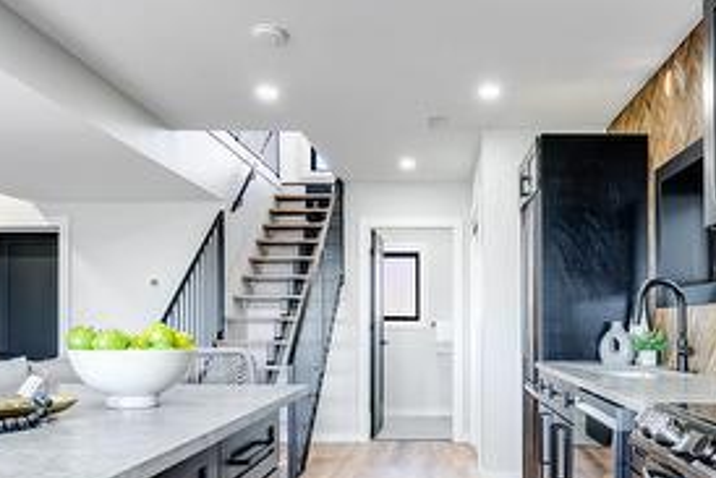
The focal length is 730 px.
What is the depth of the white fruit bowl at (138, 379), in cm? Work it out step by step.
Edge pixels: (66, 356), (194, 356)
Physical size ~ 30.3 cm
Apparent size = 194 - 66 = 128 px
Distance from the camera = focal length * physical size / apparent size = 730 * 30.3 / 128 = 172.8 cm
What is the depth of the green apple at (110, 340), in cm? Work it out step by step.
Edge pixels: (94, 340), (130, 340)
Physical size ~ 8.6 cm
Apparent size = 130 - 94 = 36 px
Distance from the camera = focal length * physical size / apparent size = 730 * 8.6 / 36 = 174.4 cm
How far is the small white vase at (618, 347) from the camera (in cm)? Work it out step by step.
Edge pixels: (616, 320), (616, 367)
Physical size ~ 23.2 cm
Apparent size = 367 - 320 = 47 px
Distance from the camera = focal length * physical size / apparent size = 730 * 23.2 / 47 = 360.3 cm
